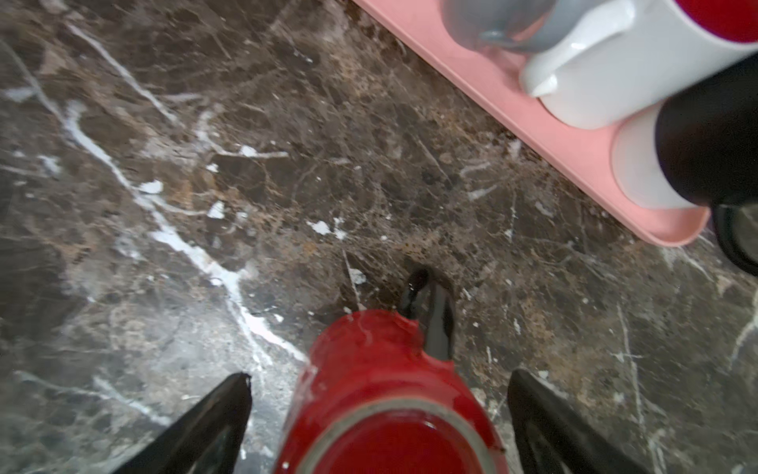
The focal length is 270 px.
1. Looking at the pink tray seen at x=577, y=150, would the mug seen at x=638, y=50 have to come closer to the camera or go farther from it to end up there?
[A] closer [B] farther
[B]
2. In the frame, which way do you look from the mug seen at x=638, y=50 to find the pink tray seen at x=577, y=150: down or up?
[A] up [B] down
[B]
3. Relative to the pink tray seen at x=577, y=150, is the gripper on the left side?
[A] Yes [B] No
[A]
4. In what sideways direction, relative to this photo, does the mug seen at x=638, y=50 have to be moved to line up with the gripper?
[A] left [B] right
[A]
